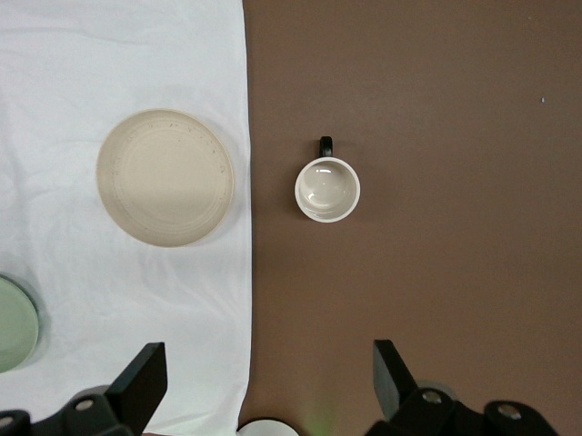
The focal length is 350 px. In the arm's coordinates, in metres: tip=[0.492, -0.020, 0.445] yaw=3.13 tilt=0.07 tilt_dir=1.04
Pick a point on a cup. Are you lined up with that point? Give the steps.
Cup: pixel (328, 183)
Where the gripper would land: (293, 207)
Gap right in the image ≈ 0.059 m
Gap up in the image ≈ 0.040 m
Image right, in the arm's axes = (cos(yaw), sin(yaw)) = (cos(3.13), sin(3.13)) = (-1.000, 0.012)
Image up, in the arm's axes = (-sin(yaw), cos(yaw)) = (-0.012, -1.000)
Move = gap right · image right + gap up · image up = 0.059 · (-1.000, 0.012) + 0.040 · (-0.012, -1.000) = (-0.059, -0.039) m
New position = tip + move = (0.492, -0.020) + (-0.059, -0.039) = (0.433, -0.059) m
Distance to move = √((-0.059)² + (-0.039)²) = 0.071 m
Lined up (within 0.02 m)? 0.071 ≥ 0.02, so no
